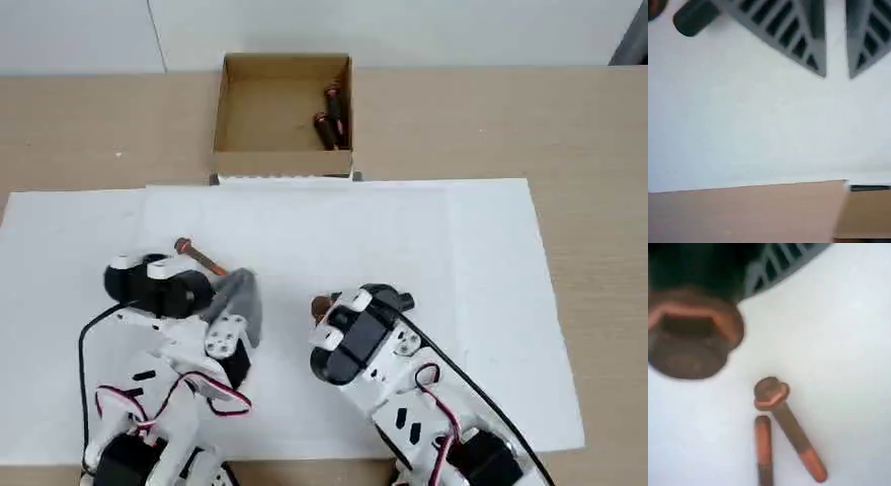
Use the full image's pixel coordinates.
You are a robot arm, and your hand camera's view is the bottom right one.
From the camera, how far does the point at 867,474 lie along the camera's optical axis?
22.3 centimetres

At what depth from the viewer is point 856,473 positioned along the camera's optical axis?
22.3cm

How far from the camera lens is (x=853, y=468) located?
0.742 feet

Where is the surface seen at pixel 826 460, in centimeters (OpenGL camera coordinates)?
(5.8, -9.8, -23.0)

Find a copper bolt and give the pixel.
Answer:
(688,334)

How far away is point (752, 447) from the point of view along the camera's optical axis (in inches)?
9.16

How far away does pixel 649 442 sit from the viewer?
0.746ft

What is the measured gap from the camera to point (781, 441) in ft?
0.780

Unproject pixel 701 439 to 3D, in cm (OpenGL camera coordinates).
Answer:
(-6.7, -7.4, -23.3)

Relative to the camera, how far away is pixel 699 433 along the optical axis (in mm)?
237

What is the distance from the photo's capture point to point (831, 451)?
23.5cm
